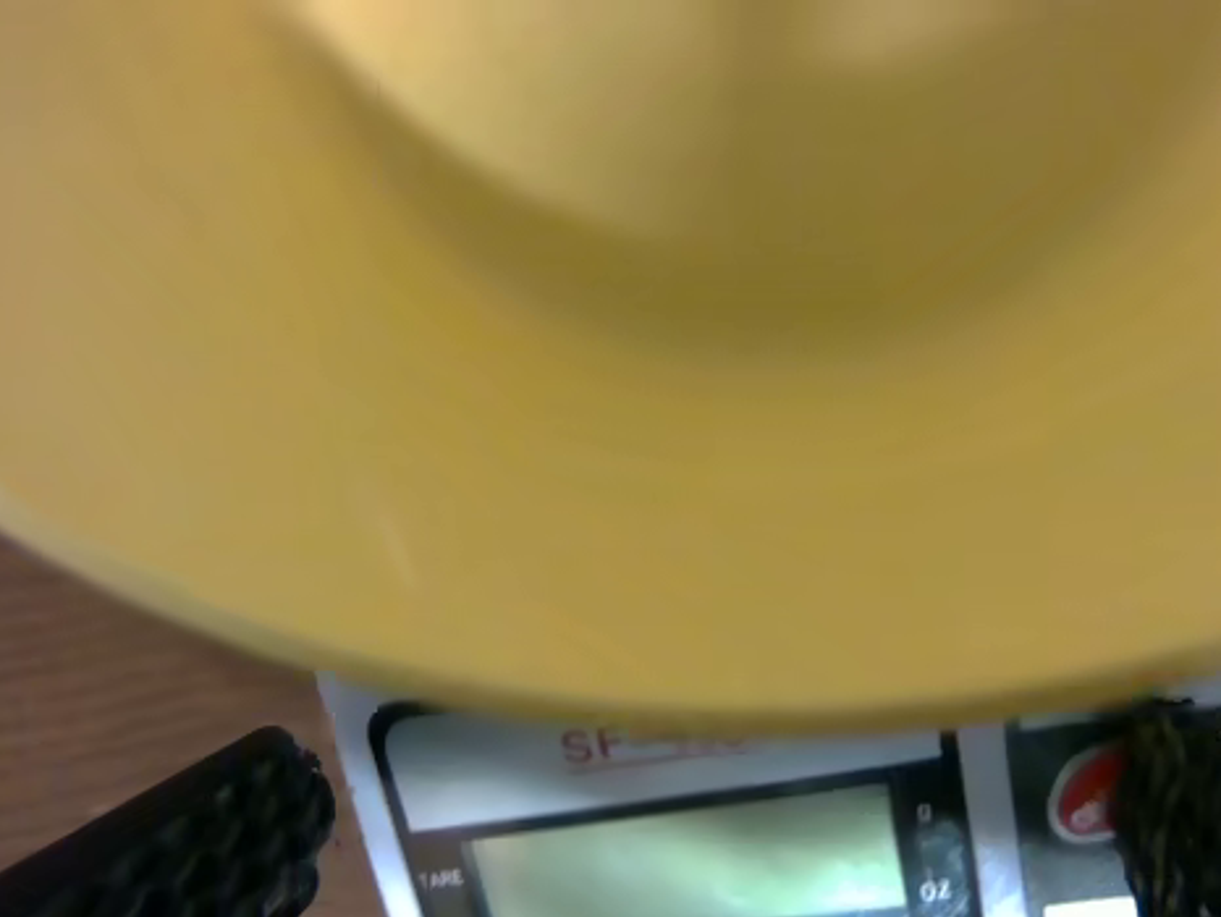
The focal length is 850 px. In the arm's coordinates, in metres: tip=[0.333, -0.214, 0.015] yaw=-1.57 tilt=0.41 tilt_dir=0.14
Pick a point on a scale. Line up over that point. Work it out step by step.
Scale: at (690, 768)
Spot straight below the gripper: (715, 759)
Gap right in the picture ~ -0.003 m
Gap up in the picture ~ -0.002 m
Picture right, in the arm's axes = (cos(yaw), sin(yaw)) = (cos(-1.57), sin(-1.57)) = (0.001, -1.000)
Picture up, in the arm's axes = (-sin(yaw), cos(yaw)) = (1.000, 0.001)
Move = gap right * picture right + gap up * picture up = -0.003 * (0.001, -1.000) + (-0.002) * (1.000, 0.001) = (-0.002, 0.003) m
Target = tip + move = (0.333, -0.214) + (-0.002, 0.003) = (0.331, -0.211) m
Length of the move = sqrt((-0.002)**2 + 0.003**2) = 0.004 m
Already lined up (within 0.02 m)? 0.004 < 0.02, so yes
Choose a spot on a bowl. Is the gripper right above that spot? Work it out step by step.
Bowl: at (713, 394)
Spot straight below the gripper: (715, 759)
Gap right in the picture ~ 0.002 m
Gap up in the picture ~ 0.041 m
Picture right, in the arm's axes = (cos(yaw), sin(yaw)) = (cos(-1.57), sin(-1.57)) = (0.001, -1.000)
Picture up, in the arm's axes = (-sin(yaw), cos(yaw)) = (1.000, 0.001)
Move = gap right * picture right + gap up * picture up = 0.002 * (0.001, -1.000) + 0.041 * (1.000, 0.001) = (0.041, -0.002) m
Target = tip + move = (0.333, -0.214) + (0.041, -0.002) = (0.374, -0.216) m
Length of the move = sqrt(0.041**2 + (-0.002)**2) = 0.041 m
Lined up (within 0.02 m)? 0.041 >= 0.02, so no
